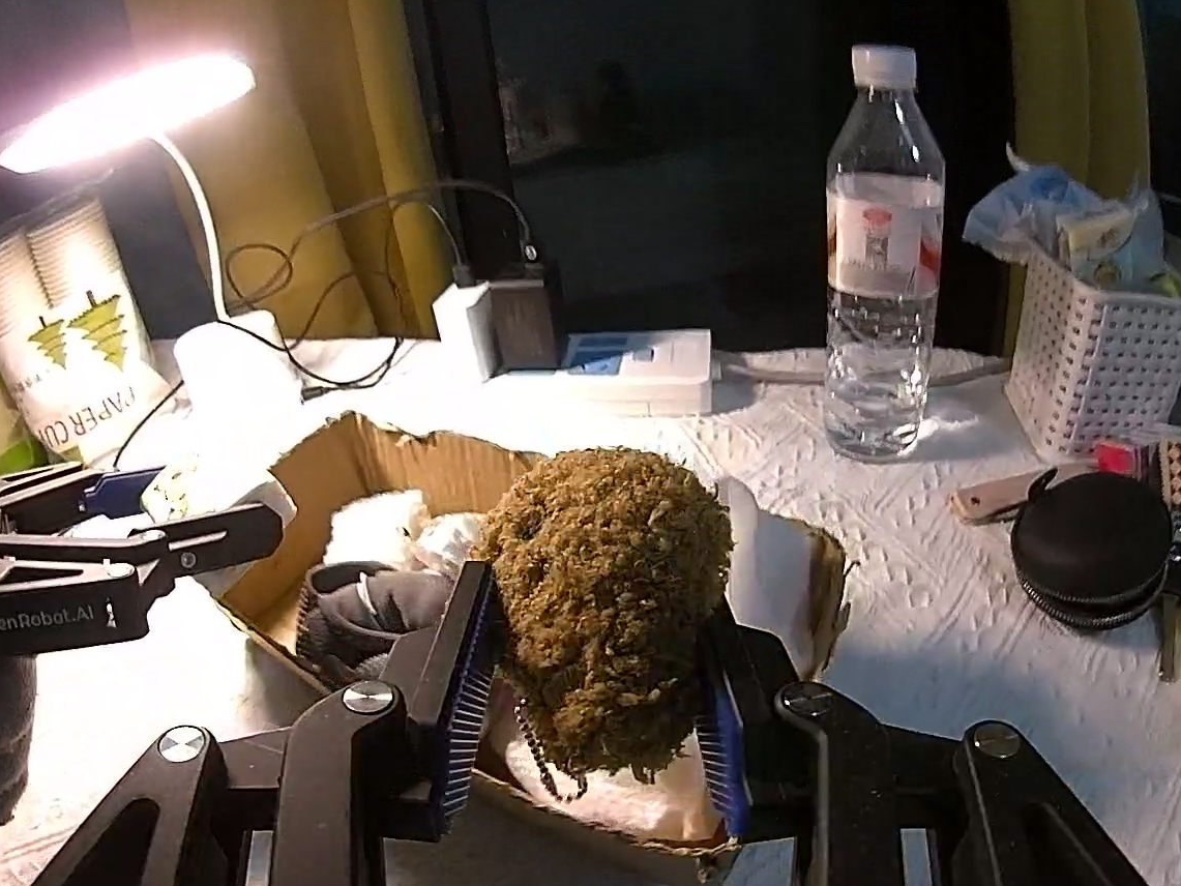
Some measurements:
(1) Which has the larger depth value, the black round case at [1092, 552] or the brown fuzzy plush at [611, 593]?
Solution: black round case
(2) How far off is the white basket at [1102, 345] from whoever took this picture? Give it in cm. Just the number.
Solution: 26
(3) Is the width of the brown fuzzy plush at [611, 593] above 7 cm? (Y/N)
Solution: N.
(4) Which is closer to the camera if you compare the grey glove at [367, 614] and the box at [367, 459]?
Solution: grey glove
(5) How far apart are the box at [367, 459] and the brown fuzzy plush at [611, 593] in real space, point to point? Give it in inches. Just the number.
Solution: 10
